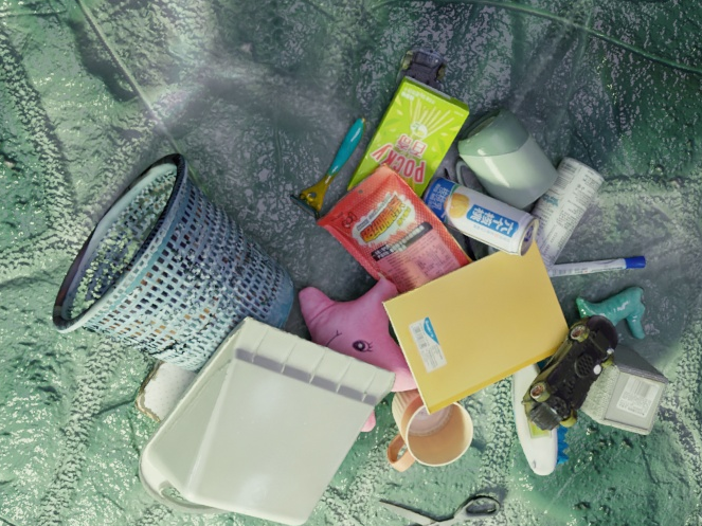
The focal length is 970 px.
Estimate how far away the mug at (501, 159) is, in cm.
118.2
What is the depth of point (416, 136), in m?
1.14
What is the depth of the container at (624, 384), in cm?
124.0
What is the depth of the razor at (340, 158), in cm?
116.2
